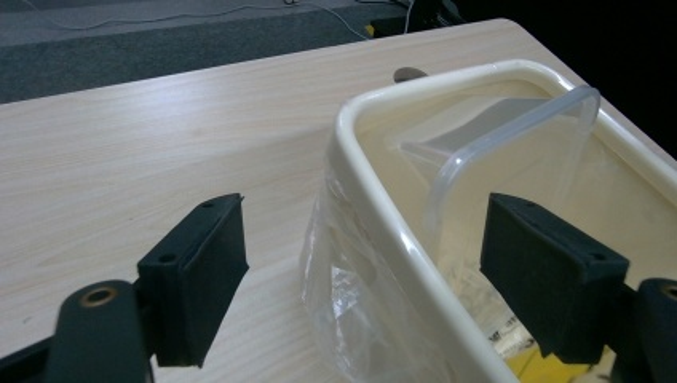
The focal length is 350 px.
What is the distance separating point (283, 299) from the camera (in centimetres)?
25.4

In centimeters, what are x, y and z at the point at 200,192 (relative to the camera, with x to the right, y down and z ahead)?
(-11.4, 0.1, 29.0)

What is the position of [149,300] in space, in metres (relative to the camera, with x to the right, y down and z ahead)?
(-0.036, 0.021, 0.065)

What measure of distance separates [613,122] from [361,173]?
6.02 inches

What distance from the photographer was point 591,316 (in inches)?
2.60

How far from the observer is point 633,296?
6.2 cm

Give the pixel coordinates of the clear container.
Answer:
(511, 136)

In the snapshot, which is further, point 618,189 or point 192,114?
point 192,114

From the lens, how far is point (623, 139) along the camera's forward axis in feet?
0.604

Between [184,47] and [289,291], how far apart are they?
1366 mm

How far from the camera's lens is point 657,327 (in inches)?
2.09

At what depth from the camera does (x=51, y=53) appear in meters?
1.204

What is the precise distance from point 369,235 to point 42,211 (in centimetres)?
26.2

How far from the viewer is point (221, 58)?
4.380ft

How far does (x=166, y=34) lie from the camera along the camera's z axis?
135.7 cm

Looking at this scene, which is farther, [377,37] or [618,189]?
[377,37]

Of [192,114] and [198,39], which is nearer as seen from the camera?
[192,114]

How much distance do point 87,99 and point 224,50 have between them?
45.63 inches
